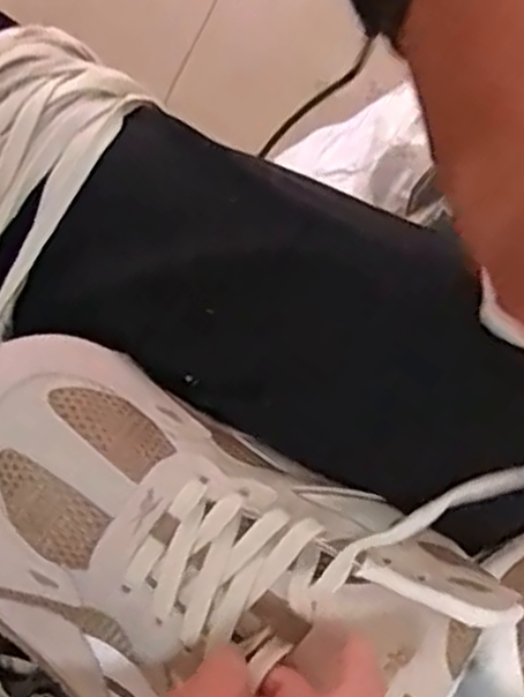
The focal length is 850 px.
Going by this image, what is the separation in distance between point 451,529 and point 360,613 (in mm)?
56

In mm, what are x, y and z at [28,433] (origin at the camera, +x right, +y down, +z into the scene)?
(-85, 31, 305)

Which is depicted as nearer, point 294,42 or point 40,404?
point 40,404

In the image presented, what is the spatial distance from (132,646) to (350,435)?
0.398 ft

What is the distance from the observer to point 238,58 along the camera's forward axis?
0.843 meters

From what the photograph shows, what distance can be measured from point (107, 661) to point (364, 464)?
13.0 cm

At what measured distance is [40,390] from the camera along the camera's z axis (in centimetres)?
31.2

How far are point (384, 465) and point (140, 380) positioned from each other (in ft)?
0.348

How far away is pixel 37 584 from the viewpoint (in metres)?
0.316

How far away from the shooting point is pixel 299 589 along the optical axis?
30.5cm

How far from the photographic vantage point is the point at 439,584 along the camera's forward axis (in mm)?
302

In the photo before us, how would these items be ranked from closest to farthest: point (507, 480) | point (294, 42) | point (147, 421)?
point (507, 480) < point (147, 421) < point (294, 42)

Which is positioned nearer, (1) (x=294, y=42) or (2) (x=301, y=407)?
(2) (x=301, y=407)

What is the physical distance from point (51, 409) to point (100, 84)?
0.161 meters

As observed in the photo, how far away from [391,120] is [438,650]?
0.477 m

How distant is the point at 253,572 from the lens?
1.015ft

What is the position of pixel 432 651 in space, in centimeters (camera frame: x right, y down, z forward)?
(6.2, 11.1, 30.6)

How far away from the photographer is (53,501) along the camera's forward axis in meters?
0.305

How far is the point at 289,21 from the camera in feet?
2.723

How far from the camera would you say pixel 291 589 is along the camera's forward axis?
30.5 cm

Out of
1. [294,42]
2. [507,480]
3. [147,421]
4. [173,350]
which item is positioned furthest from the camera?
[294,42]

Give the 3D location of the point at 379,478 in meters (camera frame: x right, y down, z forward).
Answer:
(0.047, 0.053, 0.345)
